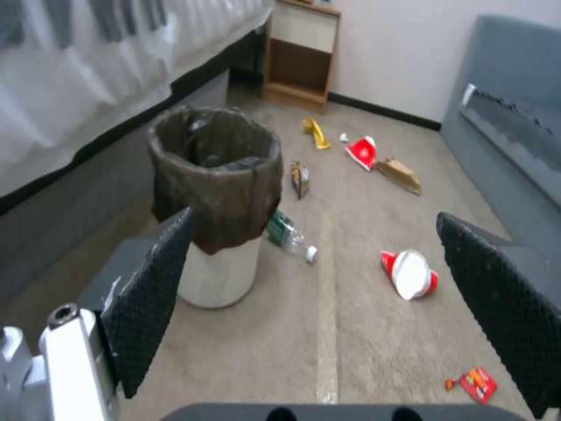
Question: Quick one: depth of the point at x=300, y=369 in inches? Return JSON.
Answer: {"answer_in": 21.3}

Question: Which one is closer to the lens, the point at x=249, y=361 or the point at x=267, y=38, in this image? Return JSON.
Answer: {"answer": "point at x=249, y=361"}

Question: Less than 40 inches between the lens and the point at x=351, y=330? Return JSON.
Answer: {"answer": true}

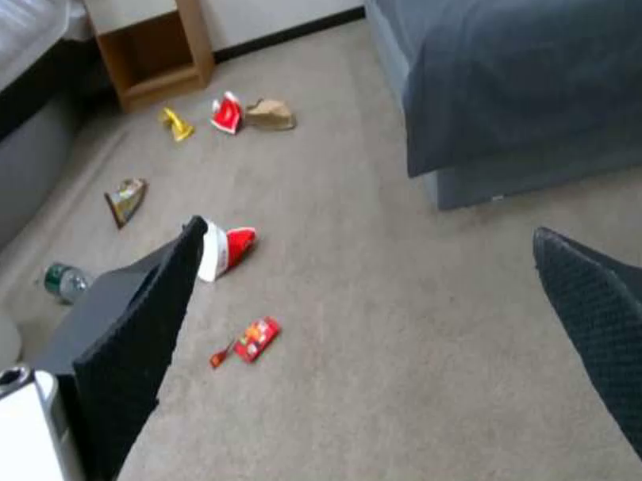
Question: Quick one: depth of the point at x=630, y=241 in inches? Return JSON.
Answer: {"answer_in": 24.1}

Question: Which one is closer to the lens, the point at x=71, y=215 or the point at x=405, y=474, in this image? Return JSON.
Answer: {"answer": "point at x=405, y=474"}

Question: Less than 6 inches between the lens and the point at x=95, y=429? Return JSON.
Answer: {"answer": true}

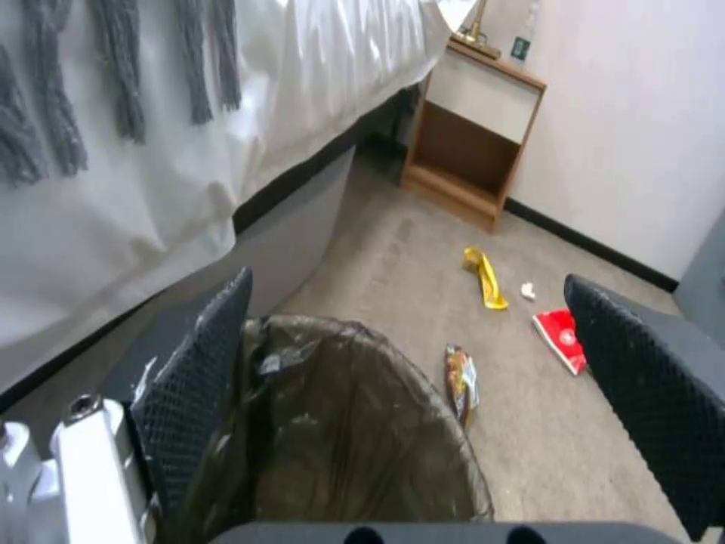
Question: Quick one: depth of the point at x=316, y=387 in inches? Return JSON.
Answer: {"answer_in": 14.1}

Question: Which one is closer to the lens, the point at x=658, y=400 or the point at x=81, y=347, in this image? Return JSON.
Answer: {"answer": "point at x=658, y=400"}

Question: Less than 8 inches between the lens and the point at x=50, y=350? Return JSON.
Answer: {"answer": false}

